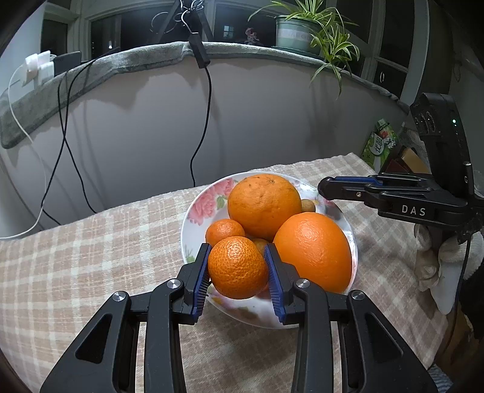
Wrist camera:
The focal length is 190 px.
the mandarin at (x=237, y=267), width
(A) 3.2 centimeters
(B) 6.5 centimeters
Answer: (A) 3.2 centimeters
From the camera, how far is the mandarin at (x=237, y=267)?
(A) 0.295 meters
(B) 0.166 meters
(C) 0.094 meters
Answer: (C) 0.094 meters
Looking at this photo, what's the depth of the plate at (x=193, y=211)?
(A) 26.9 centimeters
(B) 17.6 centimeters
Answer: (B) 17.6 centimeters
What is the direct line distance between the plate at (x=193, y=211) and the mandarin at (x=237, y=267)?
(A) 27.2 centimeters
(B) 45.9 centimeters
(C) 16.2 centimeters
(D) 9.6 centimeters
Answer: (D) 9.6 centimeters
